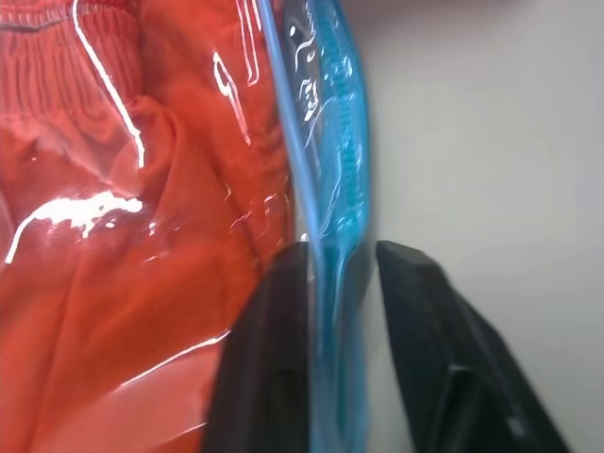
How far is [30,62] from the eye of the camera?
118 mm

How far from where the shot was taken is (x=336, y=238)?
99mm

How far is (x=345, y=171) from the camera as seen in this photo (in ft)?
0.340

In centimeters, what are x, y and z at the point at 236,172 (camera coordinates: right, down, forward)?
(-1.9, -1.6, 10.9)

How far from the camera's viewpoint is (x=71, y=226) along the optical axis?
4.30 inches

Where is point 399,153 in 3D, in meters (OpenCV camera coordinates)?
(0.029, -0.022, 0.111)

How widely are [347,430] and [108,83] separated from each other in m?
0.122

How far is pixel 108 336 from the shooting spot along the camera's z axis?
100 millimetres

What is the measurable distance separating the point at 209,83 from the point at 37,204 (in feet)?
0.210

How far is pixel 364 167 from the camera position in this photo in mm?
105

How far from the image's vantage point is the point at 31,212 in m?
0.111

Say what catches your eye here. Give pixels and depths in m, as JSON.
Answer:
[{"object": "blue edging", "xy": [342, 152], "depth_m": 0.105}]

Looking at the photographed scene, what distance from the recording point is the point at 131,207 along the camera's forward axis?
10.8cm

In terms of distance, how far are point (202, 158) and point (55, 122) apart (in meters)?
0.050

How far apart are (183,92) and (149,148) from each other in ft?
0.072
